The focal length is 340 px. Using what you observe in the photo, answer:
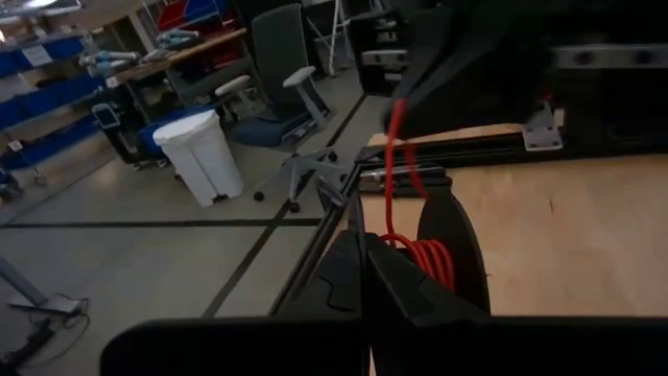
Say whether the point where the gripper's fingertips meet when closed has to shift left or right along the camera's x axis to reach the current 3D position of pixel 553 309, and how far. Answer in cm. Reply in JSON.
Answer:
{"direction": "right", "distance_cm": 20.3}

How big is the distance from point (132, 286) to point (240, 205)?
0.82 metres

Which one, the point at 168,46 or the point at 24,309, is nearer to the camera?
the point at 24,309

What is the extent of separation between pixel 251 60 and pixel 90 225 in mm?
2109

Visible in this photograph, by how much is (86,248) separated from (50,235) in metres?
0.73

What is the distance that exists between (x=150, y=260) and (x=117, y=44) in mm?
4443

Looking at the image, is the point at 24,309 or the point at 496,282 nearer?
the point at 496,282

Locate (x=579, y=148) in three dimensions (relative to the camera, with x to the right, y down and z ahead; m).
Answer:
(0.364, -0.063, 0.499)

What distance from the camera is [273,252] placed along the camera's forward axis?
1.82m

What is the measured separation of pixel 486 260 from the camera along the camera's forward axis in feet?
1.31

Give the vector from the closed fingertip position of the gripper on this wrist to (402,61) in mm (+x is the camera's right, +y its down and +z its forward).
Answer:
(33, -103, 109)

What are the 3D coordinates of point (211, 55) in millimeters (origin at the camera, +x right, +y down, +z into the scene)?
(-1309, -1416, 3522)

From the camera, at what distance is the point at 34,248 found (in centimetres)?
284.0

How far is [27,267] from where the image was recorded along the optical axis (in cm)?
256.0

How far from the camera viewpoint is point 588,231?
392mm

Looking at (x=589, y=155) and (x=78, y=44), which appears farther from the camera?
(x=78, y=44)

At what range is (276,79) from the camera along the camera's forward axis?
6.769 feet

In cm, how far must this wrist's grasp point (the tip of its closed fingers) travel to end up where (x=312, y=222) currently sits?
184.9

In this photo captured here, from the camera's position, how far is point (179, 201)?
2.77 metres

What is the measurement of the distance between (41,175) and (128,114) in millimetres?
1929

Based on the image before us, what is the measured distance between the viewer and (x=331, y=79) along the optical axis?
15.238ft

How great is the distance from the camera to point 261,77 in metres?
2.13

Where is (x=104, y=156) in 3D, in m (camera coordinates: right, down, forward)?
(-3.112, -0.467, 4.499)

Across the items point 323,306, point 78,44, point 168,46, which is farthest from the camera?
point 78,44

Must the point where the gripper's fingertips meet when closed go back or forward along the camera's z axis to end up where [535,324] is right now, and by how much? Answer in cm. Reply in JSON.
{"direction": "back", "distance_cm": 7.4}

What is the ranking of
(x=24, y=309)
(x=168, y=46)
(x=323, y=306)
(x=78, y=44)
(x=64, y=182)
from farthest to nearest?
(x=78, y=44) → (x=64, y=182) → (x=168, y=46) → (x=24, y=309) → (x=323, y=306)

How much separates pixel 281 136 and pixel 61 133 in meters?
4.15
